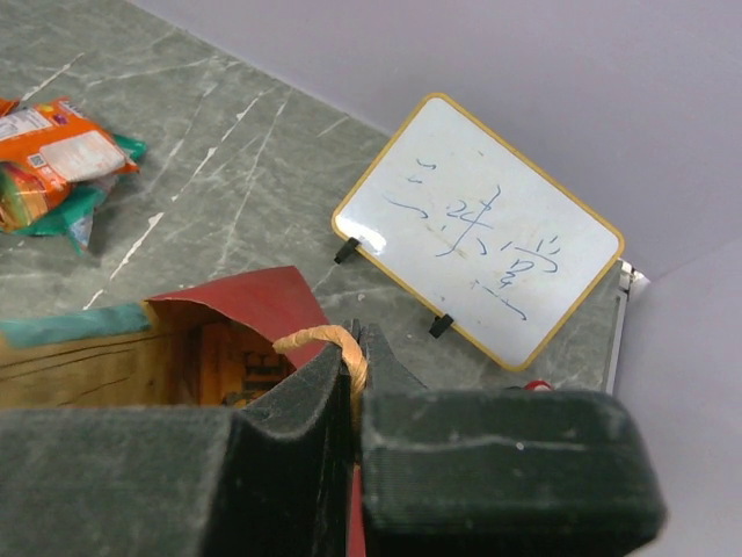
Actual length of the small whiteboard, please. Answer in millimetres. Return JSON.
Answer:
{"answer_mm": 298}
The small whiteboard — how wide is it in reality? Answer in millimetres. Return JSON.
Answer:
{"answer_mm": 210}
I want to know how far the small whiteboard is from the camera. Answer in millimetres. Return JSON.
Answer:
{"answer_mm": 547}
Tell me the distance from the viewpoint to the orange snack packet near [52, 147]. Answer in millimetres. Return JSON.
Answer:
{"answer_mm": 463}
